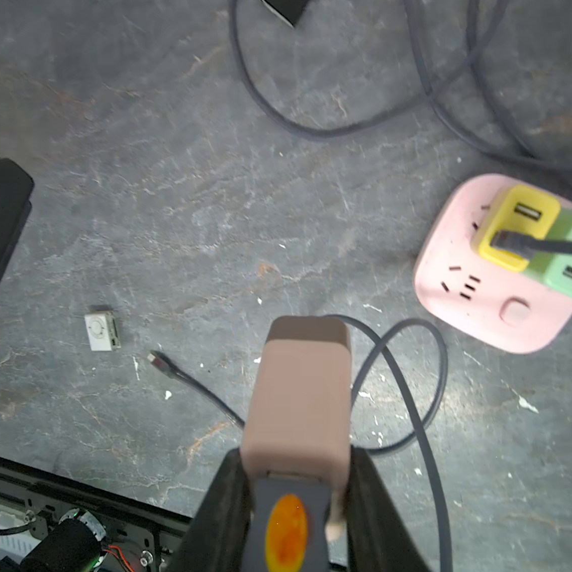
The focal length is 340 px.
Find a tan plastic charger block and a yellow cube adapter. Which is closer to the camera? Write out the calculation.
Tan plastic charger block: at (298, 422), depth ≈ 8.0 cm
Yellow cube adapter: at (526, 209), depth ≈ 17.6 cm
Comparison: 8.0 < 17.6
Answer: tan plastic charger block
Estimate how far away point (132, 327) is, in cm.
35.7
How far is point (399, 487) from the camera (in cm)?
30.2
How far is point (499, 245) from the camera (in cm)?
17.4
